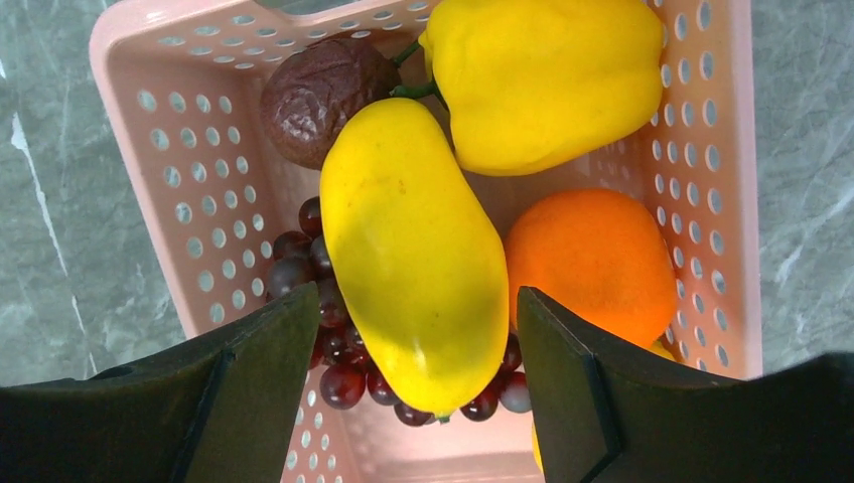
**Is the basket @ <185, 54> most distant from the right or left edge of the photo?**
right

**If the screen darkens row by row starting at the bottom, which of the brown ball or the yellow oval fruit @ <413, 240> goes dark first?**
the yellow oval fruit

